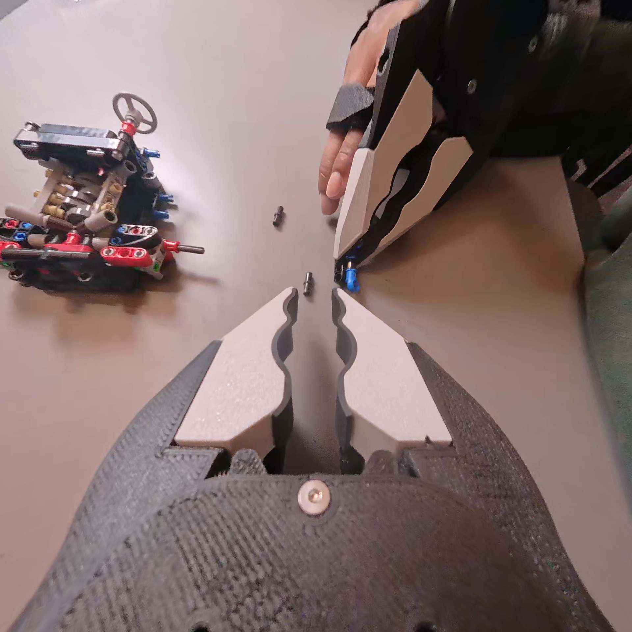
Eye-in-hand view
Q1. Work out how far the half-built lego vehicle at 84,211 is from the camera's viewpoint. Use millimeters.
A1. 149

Q2. Work out how far the surface at 57,446 is from the camera's viewpoint. Use millimeters.
A2. 131

Q3. Work out how far the surface at 522,91 is from the camera's viewpoint. Use millimeters.
A3. 153

Q4. Work out how far the plain grey-brown worktop at 238,84 is from the camera's viewpoint. Use millimeters.
A4. 258

Q5. Work out how far the surface at 500,131 is from the camera's viewpoint. Use millimeters.
A5. 166

Q6. Work out how far the surface at 496,594 is from the camera's viewpoint. Use millimeters.
A6. 39

